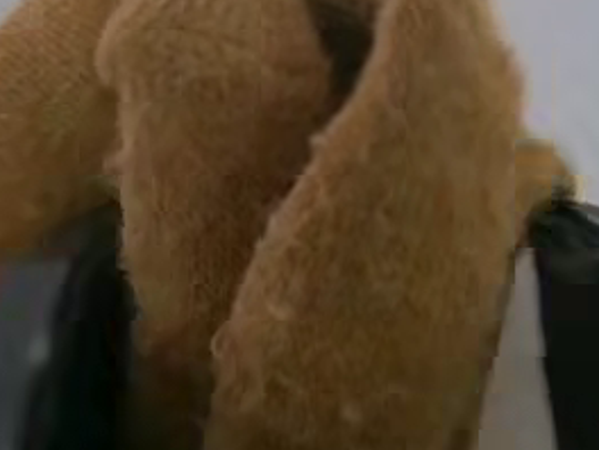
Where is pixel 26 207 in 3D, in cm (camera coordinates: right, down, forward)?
(-2.9, -0.2, 9.5)

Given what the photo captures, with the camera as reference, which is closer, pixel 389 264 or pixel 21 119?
pixel 389 264

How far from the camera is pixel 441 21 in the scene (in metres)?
0.072

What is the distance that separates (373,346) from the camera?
0.068 metres

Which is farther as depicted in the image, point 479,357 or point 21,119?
point 21,119

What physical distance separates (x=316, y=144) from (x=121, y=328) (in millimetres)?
25

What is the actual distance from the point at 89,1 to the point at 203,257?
3.6cm

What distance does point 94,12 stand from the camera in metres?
0.093

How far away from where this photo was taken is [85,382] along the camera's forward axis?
0.071 m

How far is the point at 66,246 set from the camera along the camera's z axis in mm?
82

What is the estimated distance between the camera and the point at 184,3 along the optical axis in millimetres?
77

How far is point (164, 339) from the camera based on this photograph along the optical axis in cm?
7.6

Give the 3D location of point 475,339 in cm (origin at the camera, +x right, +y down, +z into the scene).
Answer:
(1.4, 0.9, 7.1)

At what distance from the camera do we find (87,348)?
0.072 meters

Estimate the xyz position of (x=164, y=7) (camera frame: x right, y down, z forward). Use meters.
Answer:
(-0.012, -0.019, 0.077)

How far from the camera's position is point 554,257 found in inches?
3.36

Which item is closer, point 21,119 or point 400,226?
point 400,226

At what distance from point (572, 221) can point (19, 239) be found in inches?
2.22

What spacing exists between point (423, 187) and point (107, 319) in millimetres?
30
